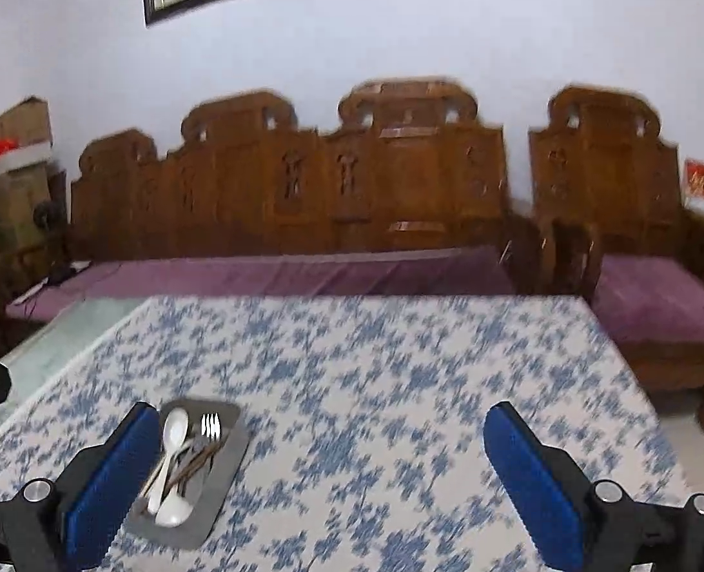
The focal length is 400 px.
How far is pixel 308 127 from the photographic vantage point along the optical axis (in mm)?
1484

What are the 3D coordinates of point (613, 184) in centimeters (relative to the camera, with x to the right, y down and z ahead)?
(101.6, -39.6, 125.9)

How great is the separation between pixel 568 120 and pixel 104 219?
2150 mm

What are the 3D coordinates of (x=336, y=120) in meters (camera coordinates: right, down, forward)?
(-0.051, -0.646, 1.457)

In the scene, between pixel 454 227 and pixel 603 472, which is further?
pixel 454 227

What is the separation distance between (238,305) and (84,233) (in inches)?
57.98

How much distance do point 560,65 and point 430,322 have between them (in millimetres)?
1213

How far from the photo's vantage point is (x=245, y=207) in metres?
1.558

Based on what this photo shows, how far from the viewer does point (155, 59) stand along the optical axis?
145.6 cm

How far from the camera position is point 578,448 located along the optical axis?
42.5cm

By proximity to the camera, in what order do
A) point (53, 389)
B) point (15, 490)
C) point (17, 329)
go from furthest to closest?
point (17, 329), point (53, 389), point (15, 490)

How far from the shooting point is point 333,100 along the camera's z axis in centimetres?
142.8

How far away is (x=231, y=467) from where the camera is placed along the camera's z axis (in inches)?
17.80

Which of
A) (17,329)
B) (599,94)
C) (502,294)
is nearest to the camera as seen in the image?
(502,294)

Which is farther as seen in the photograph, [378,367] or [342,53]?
[342,53]

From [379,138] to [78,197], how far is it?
1592mm

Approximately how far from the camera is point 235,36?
1.377 m

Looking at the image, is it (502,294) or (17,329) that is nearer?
(502,294)

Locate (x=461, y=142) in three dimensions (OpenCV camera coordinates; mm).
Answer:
(409, -527, 1365)

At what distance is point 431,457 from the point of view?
45.4 centimetres

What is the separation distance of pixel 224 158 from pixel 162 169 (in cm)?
33.6

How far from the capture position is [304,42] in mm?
1354
